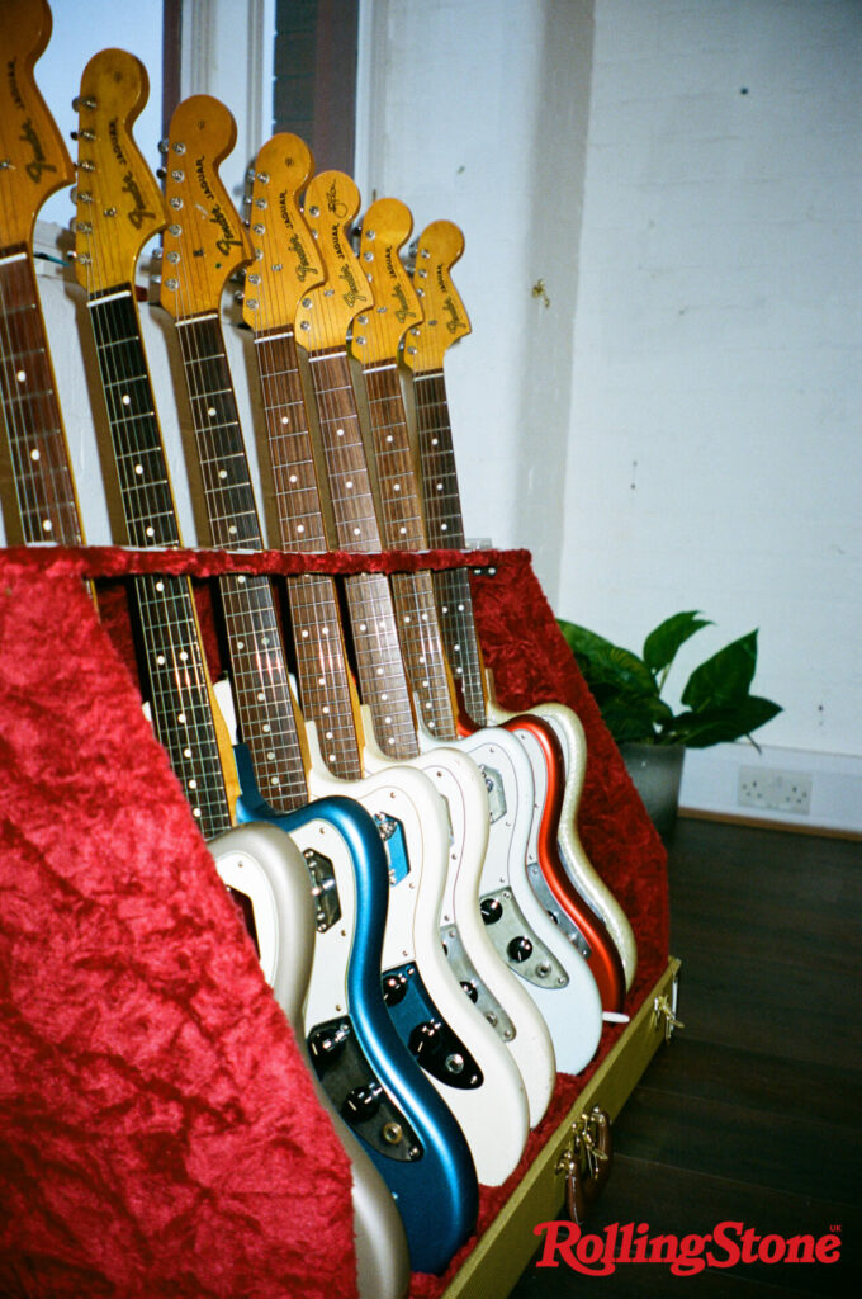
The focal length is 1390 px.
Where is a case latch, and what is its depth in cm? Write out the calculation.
Pixel: (586, 1162)
Opposite edges: (578, 1226), (596, 1105)
Span in pixels = sqrt((596 - 578)^2 + (1226 - 1105)^2) = 122 px
Physical span ≈ 11.4 cm
Depth = focal length * physical span / span in pixels = 1390 * 11.4 / 122 = 129.9 cm
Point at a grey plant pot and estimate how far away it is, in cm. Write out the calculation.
Pixel: (656, 778)
Opposite edges: (647, 745), (668, 830)
Span in pixels = sqrt((668 - 647)^2 + (830 - 745)^2) = 88 px
Physical span ≈ 15.8 cm
Depth = focal length * physical span / span in pixels = 1390 * 15.8 / 88 = 249.6 cm
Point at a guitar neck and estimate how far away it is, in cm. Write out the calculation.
Pixel: (159, 593)
Opposite edges: (108, 292), (209, 837)
Span in pixels = sqrt((209 - 108)^2 + (837 - 292)^2) = 554 px
Physical span ≈ 45.4 cm
Depth = focal length * physical span / span in pixels = 1390 * 45.4 / 554 = 113.9 cm
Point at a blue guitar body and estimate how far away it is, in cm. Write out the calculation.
Pixel: (370, 1029)
Opposite edges: (241, 745), (444, 1266)
Span in pixels = sqrt((444 - 241)^2 + (1266 - 745)^2) = 559 px
Physical span ≈ 44.0 cm
Depth = focal length * physical span / span in pixels = 1390 * 44.0 / 559 = 109.4 cm
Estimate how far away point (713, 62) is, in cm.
262.6
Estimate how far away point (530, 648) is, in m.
1.582
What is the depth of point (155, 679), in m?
1.137
